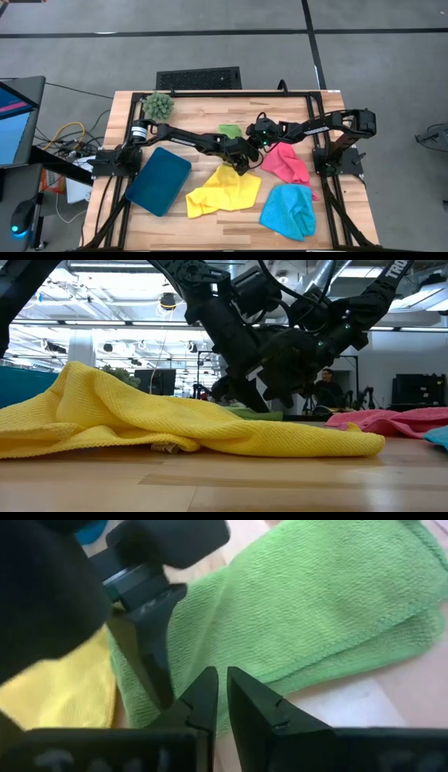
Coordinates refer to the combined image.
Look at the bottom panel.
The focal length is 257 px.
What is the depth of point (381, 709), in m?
0.132
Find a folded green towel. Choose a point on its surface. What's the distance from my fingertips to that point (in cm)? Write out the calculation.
Where the fingertips would meet: at (221, 675), depth ≈ 10.9 cm
Folded green towel: at (322, 598), depth ≈ 14.6 cm
Ahead = object depth − fingertip depth = 14.6 − 10.9 = 3.7 cm
Right of the fingertips ≈ 6.2 cm
Down from the fingertips ≈ -3.7 cm
Distance = √(ahead² + right² + down²) = √(3.7² + 6.2² + (-3.7)²) = 8.1 cm
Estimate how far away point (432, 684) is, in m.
0.129
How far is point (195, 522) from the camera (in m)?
0.102
